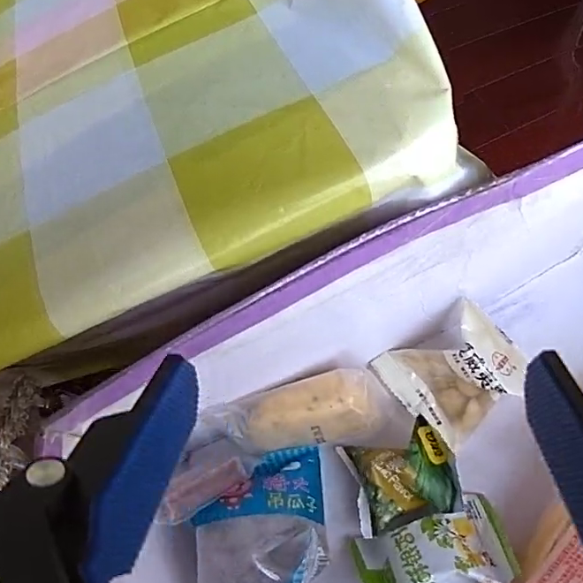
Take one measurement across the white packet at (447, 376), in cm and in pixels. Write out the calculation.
Actual size ≈ 6.0 cm
Edge pixels: (407, 412), (500, 330)
Size in the image = √((500 - 407)² + (412 - 330)²) = 124 px
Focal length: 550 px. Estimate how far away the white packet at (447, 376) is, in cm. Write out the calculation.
Depth = focal length × actual size / size in the image = 550 × 6.0 / 124 = 26.6 cm
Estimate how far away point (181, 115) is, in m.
0.190
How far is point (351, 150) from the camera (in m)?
0.179
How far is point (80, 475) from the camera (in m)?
0.071
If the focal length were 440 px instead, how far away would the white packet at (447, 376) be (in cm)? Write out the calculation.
Depth = focal length × actual size / size in the image = 440 × 6.0 / 124 = 21.3 cm
